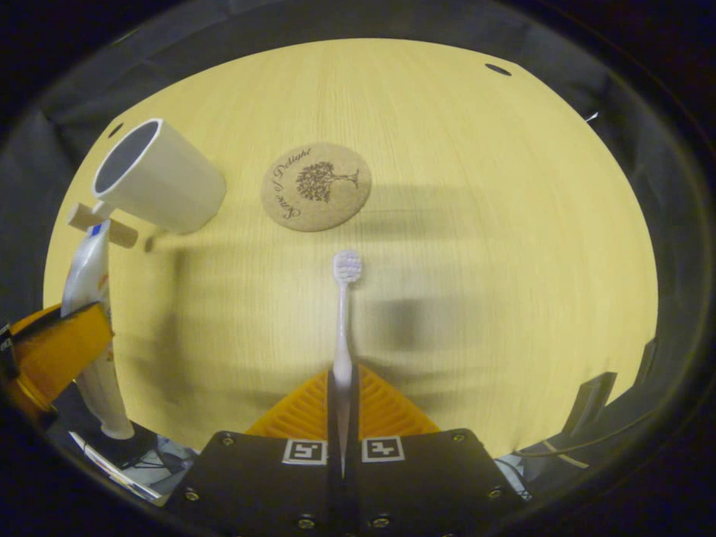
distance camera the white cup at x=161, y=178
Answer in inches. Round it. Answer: 4 in.
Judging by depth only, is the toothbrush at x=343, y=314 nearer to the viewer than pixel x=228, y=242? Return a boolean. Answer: True
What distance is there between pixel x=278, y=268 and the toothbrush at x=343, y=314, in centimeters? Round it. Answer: 6 cm.
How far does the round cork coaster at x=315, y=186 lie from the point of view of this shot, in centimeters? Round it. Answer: 18 cm.
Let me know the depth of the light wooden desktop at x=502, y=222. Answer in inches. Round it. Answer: 7 in.
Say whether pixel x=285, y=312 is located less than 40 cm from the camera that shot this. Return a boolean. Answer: True
